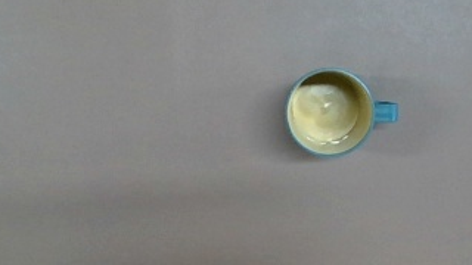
Input: What's the minimum gripper opening that fits around the cup? Report lengths in mm. Number only.
Output: 94
Input: Say the depth of the cup. Report lengths in mm. Number only.
Output: 614
